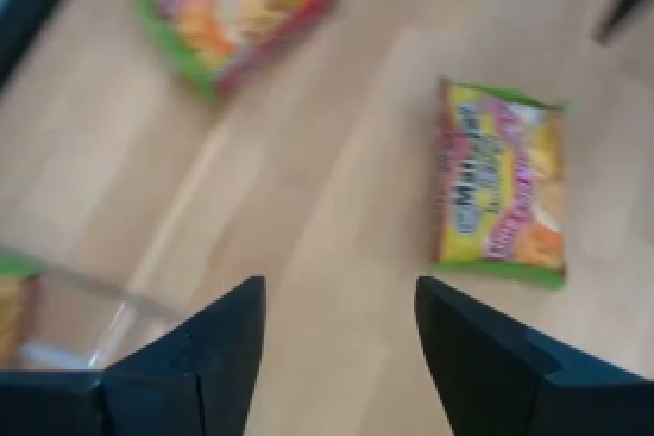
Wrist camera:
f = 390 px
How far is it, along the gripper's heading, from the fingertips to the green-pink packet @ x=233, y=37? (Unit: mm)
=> Approx. 224 mm.
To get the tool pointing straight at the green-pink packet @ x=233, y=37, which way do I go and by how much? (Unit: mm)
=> 63 mm to the left and 86 mm up in the gripper frame.
